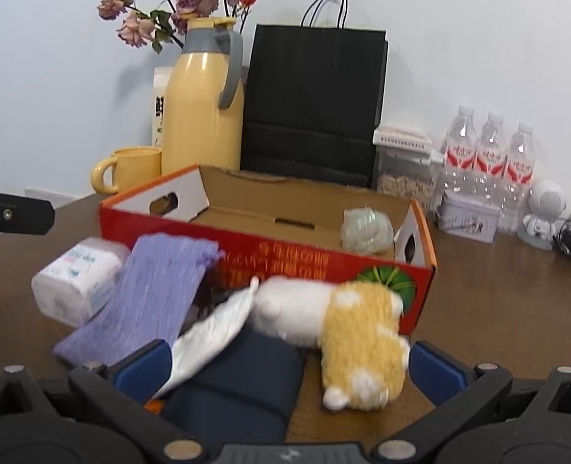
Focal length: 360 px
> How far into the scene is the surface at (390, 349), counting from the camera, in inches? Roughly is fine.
8 inches
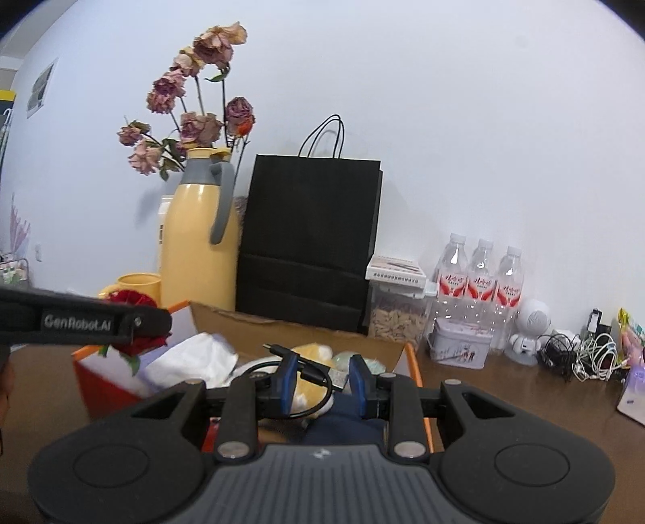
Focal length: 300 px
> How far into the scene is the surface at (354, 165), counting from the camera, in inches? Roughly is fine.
19 inches
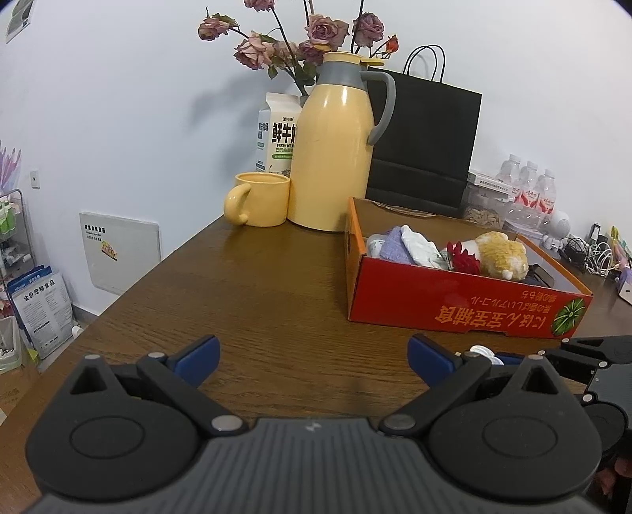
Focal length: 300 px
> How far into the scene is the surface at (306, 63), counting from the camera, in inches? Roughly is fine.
20 inches
